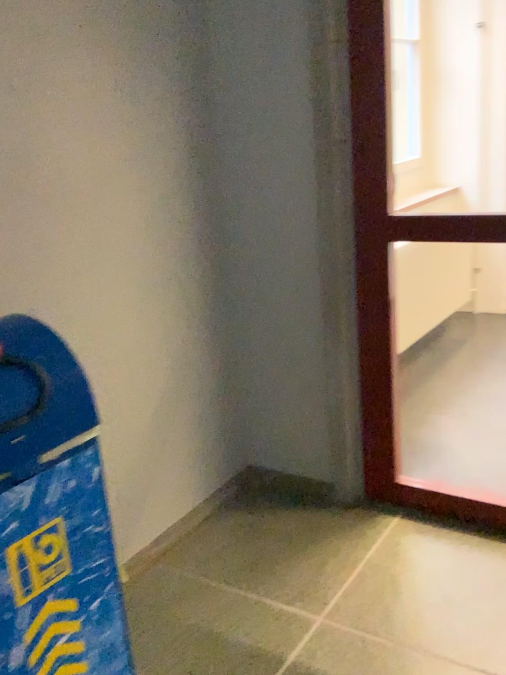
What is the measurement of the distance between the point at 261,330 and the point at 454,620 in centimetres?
120

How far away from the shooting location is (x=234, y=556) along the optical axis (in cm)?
251

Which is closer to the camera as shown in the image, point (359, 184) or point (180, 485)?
point (359, 184)

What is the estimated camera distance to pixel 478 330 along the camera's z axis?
4864 mm

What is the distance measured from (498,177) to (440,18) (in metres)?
1.08

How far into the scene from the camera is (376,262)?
7.95 feet

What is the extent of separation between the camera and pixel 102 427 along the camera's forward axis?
229 cm

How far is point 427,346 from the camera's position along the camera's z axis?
4474mm

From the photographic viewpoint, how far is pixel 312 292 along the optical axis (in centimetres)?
261

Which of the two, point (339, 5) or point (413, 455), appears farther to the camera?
point (413, 455)

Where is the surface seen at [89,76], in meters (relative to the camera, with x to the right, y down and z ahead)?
(-0.48, -0.77, 2.10)

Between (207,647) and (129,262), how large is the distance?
1198 millimetres

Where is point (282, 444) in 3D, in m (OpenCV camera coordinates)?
(0.11, 0.43, 2.86)

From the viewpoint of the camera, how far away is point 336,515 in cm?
273

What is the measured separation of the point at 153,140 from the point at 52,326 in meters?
0.74

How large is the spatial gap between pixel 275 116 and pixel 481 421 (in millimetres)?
1798

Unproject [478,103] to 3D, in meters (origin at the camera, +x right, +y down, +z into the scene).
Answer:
(1.45, -1.51, 4.66)

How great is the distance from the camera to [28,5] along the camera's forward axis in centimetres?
188

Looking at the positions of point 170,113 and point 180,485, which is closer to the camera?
point 170,113

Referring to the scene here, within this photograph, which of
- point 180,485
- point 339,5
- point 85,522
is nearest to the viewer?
point 85,522

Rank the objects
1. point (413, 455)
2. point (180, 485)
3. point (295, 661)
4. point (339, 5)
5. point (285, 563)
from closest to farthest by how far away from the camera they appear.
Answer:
point (295, 661), point (339, 5), point (285, 563), point (180, 485), point (413, 455)

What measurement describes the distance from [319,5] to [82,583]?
6.04ft

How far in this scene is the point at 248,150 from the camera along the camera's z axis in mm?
2556
